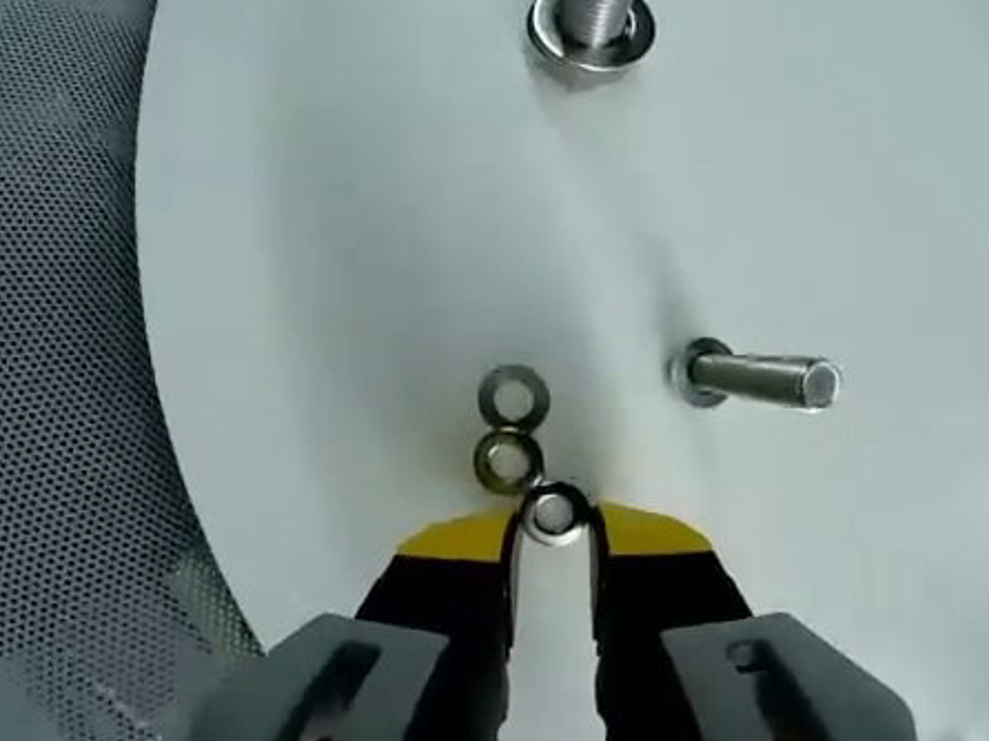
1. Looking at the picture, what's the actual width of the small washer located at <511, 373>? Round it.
I'd say 2 centimeters.
